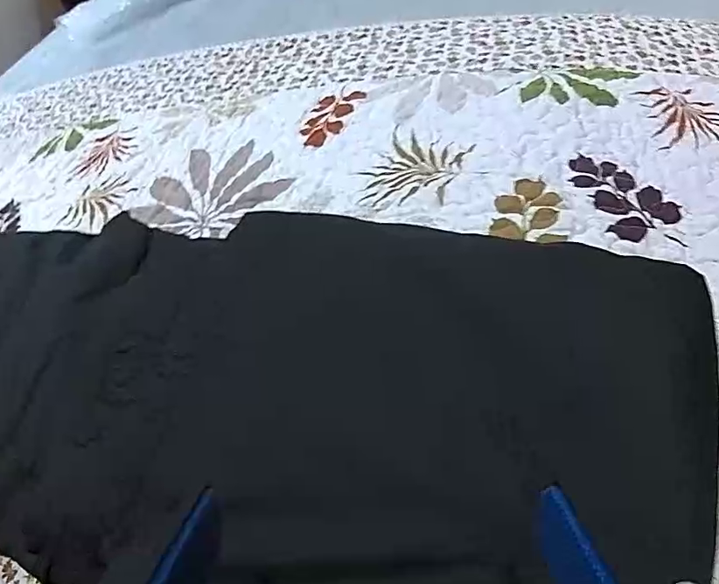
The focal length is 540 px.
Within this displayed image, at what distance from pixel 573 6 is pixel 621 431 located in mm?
613

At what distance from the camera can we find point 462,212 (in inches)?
13.83

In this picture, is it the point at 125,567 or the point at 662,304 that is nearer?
the point at 125,567

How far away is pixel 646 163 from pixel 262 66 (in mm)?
486

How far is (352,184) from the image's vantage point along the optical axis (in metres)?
0.41

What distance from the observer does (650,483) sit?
166 mm

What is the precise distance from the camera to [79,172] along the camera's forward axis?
0.56 meters

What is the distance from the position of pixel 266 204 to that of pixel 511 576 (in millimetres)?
339

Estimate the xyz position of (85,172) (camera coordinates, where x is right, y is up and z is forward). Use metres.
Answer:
(-0.317, 0.144, 0.556)

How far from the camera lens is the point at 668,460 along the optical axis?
0.17 m

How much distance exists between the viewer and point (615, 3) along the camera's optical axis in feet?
1.89

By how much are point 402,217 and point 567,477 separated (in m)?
0.23

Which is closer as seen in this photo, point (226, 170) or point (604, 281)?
point (604, 281)

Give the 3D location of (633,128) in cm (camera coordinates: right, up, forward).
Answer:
(21.9, 13.8, 38.0)

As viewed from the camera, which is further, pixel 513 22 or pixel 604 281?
pixel 513 22

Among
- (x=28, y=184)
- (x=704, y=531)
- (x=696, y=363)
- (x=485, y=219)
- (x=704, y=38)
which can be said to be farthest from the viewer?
(x=28, y=184)

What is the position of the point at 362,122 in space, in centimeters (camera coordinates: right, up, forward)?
(0.2, 15.6, 47.9)

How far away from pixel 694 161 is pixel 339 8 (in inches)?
23.05

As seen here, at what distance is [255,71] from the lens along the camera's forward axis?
636 mm

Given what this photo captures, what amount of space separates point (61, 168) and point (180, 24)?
433 mm

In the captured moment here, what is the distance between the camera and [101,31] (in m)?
0.93

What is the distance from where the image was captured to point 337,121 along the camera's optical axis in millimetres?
491

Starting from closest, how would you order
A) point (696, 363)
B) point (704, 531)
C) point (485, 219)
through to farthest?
point (704, 531), point (696, 363), point (485, 219)
